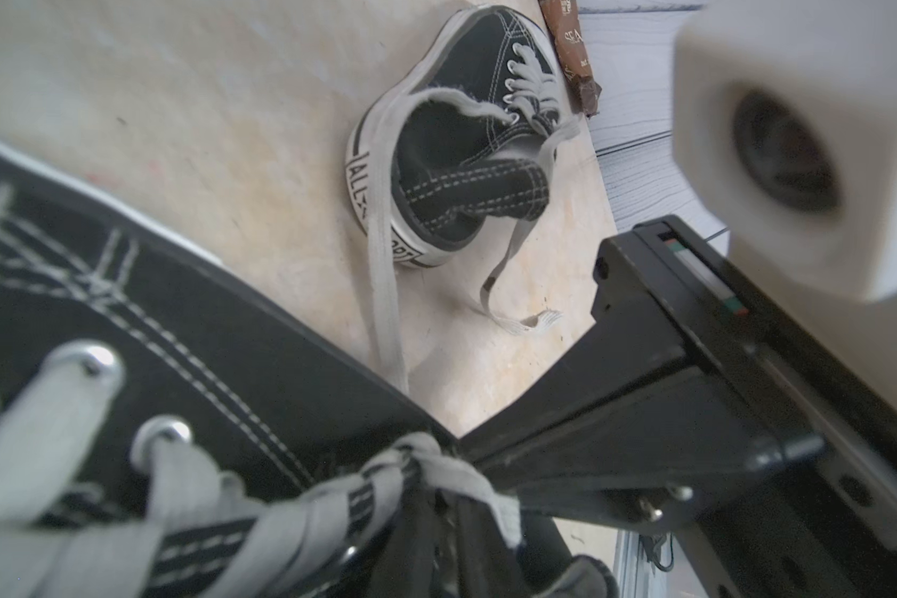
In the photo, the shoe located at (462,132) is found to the right of the gripper.
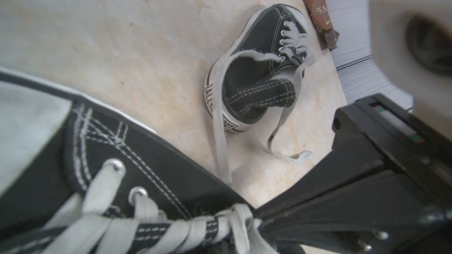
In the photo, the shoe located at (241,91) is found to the right of the gripper.
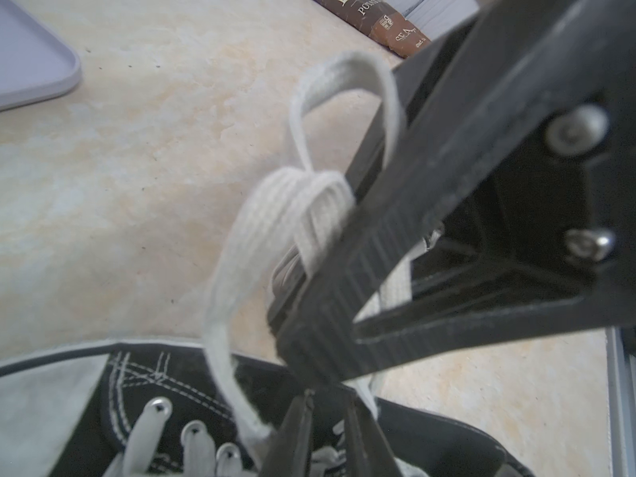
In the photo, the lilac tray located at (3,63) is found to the left of the gripper.
